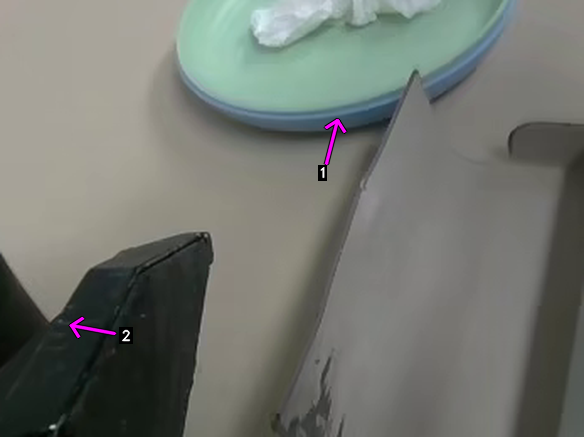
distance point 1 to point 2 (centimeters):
24.0
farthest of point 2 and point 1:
point 1
